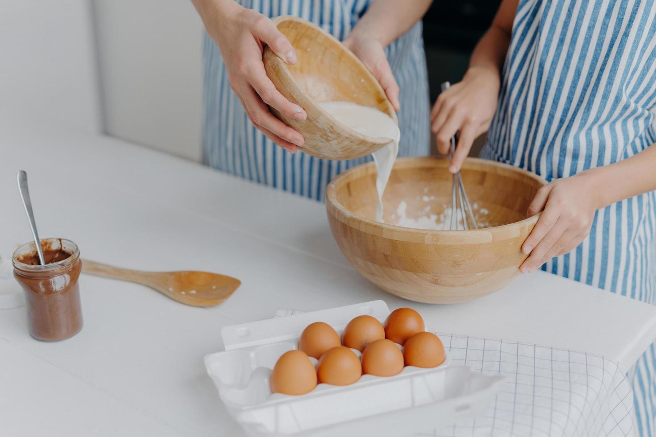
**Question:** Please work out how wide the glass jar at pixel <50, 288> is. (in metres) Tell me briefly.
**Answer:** Approximately 0.060 m.

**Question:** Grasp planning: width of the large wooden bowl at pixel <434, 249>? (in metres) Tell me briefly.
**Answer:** About 0.236 m across.

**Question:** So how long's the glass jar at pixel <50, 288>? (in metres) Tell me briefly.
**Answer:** About 0.115 m, I think.

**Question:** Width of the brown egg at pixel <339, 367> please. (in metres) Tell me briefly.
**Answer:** Around 0.044 m, I'd say.

